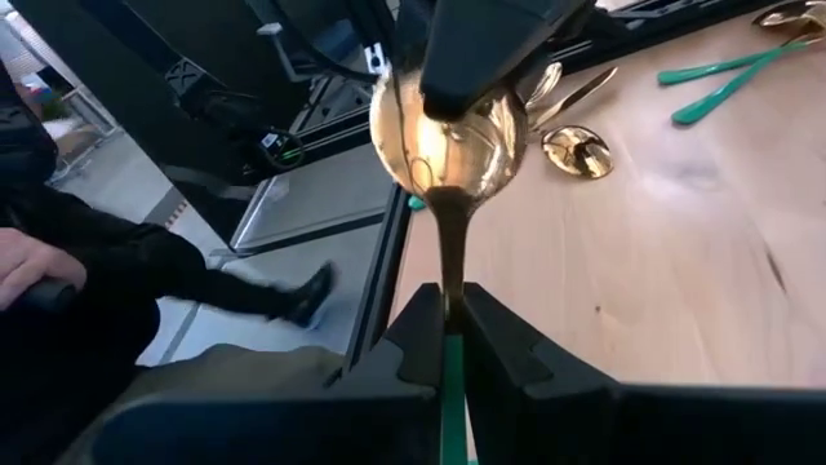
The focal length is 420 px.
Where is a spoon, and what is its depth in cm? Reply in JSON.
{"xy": [574, 147], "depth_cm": 34.4}
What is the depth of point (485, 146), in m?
0.101
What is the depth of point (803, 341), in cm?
18.9
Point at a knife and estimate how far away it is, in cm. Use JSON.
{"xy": [607, 75], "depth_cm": 39.7}
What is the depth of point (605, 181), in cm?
31.3
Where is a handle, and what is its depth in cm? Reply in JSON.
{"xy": [689, 114], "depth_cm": 32.0}
